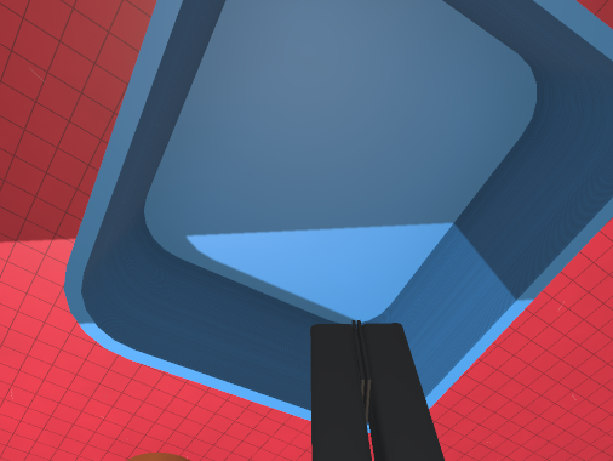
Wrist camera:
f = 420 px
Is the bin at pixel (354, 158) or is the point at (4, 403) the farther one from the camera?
The point at (4, 403) is farther.
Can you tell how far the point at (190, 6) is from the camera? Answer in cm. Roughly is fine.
Around 15cm.
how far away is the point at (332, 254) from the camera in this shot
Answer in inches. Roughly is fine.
I'd say 11in.
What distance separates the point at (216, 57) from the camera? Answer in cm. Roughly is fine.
Around 22cm.
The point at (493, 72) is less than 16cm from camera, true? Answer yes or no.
no
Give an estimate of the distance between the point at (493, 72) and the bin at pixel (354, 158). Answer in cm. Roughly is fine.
I'd say 9cm.
